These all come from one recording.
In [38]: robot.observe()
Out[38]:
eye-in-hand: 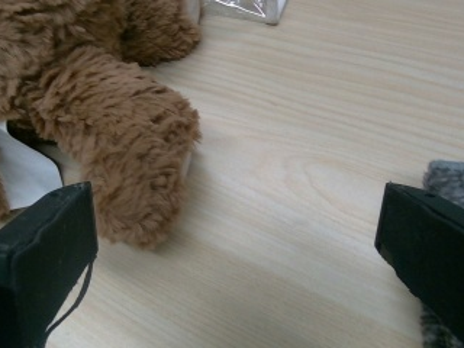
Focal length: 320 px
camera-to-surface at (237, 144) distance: 21.2cm
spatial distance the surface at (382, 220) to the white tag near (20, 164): 19.4cm
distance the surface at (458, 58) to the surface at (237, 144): 17.8cm
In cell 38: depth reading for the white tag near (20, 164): 18.2cm
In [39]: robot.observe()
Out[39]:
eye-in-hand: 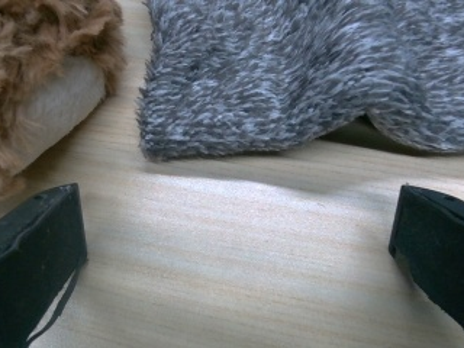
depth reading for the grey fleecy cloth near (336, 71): 9.2cm
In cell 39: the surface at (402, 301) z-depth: 9.7cm
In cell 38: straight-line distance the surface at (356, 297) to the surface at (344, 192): 6.0cm
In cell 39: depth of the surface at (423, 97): 9.9cm
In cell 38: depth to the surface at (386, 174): 19.7cm
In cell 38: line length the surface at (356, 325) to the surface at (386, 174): 9.0cm
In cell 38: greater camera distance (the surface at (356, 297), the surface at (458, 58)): the surface at (458, 58)
